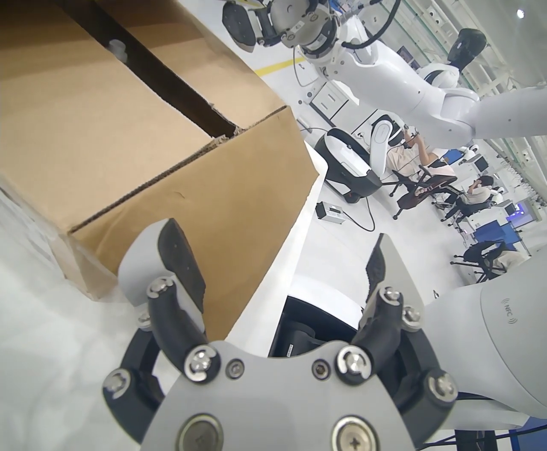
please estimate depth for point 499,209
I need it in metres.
4.163 metres.
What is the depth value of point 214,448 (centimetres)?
4.4 centimetres.
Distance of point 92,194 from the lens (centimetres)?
10.2 centimetres.
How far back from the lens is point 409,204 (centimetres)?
247.2 centimetres.
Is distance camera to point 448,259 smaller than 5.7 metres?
Yes.
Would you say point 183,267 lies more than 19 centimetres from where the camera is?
No.
